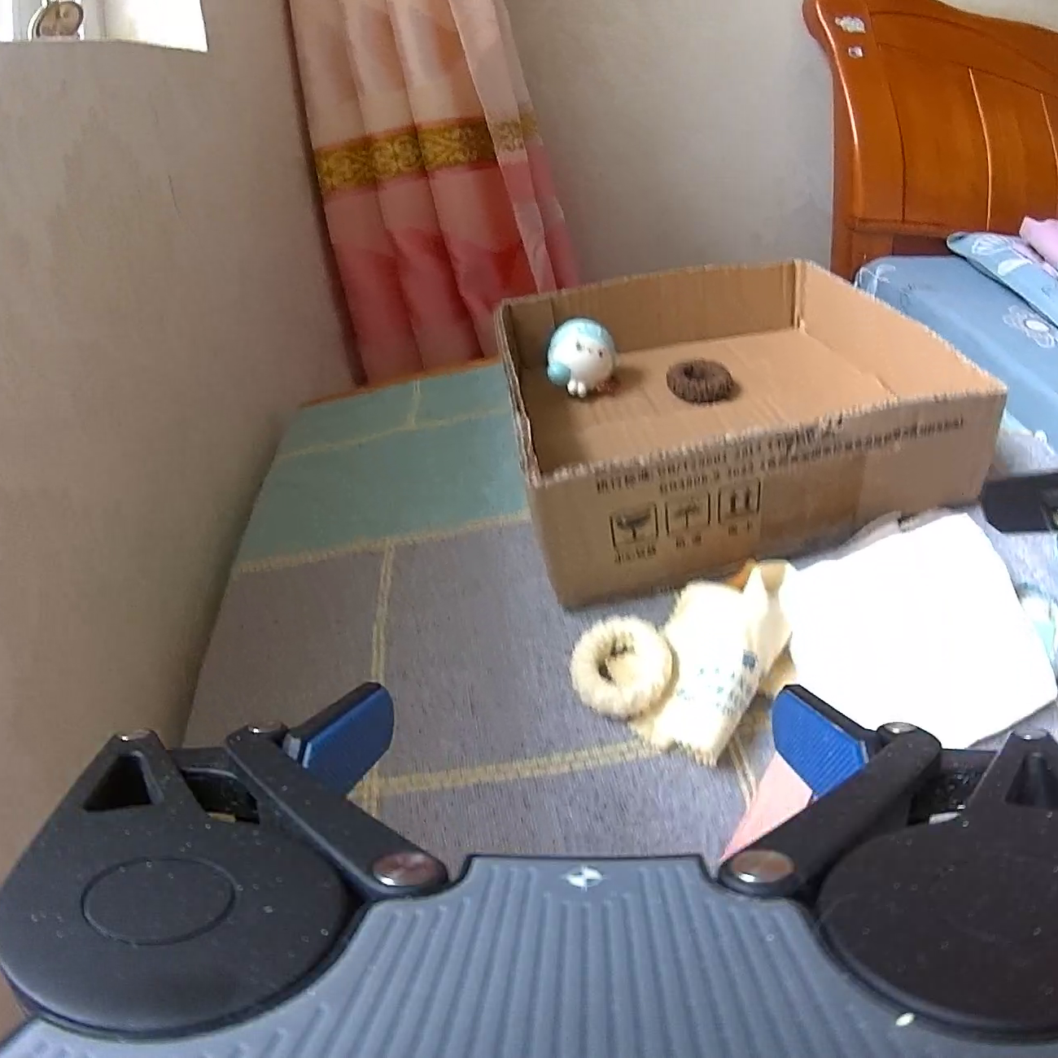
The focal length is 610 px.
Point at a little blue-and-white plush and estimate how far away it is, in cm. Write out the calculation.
Location: (579, 361)
Endpoints: (552, 336), (610, 377)
Apparent span = sqrt((610 - 552)**2 + (377 - 336)**2) = 71 px
Physical span ~ 4.8 cm
Depth = focal length * physical span / apparent span = 610 * 4.8 / 71 = 41.2 cm
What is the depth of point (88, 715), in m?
0.192
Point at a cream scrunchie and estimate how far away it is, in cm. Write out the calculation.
Location: (623, 662)
Endpoints: (584, 703), (657, 630)
Apparent span = sqrt((657 - 584)**2 + (703 - 630)**2) = 103 px
Physical span ~ 4.4 cm
Depth = focal length * physical span / apparent span = 610 * 4.4 / 103 = 26.1 cm
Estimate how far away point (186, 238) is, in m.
0.326
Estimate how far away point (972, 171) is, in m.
0.891
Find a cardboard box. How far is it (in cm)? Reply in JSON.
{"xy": [854, 417], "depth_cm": 24.3}
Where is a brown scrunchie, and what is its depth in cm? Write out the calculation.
Location: (696, 380)
Endpoints: (666, 381), (733, 381)
Apparent span = 733 - 666 = 67 px
Physical span ~ 4.4 cm
Depth = focal length * physical span / apparent span = 610 * 4.4 / 67 = 40.1 cm
